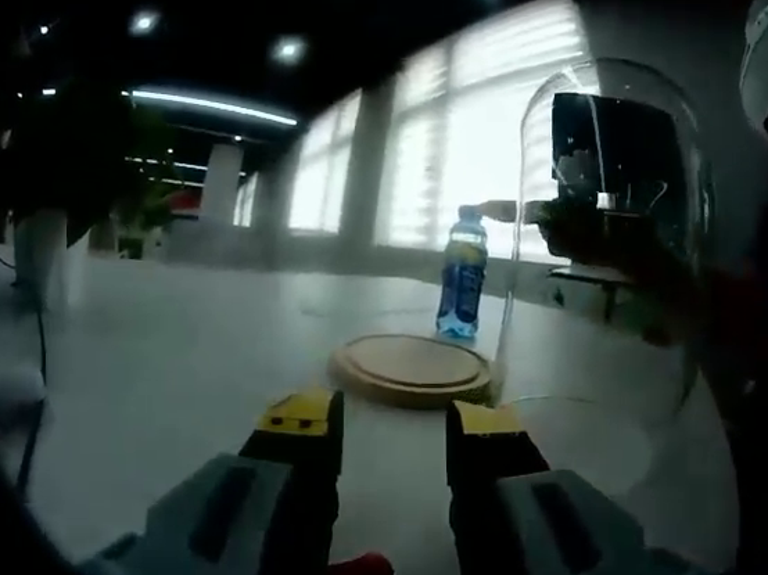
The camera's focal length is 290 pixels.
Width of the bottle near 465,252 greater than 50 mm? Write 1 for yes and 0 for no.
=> 1
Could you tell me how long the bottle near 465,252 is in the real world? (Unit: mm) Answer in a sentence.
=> Along its longest axis, the bottle near 465,252 measures 213 mm.
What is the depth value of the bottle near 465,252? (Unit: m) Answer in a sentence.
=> The depth of the bottle near 465,252 is 0.455 m.
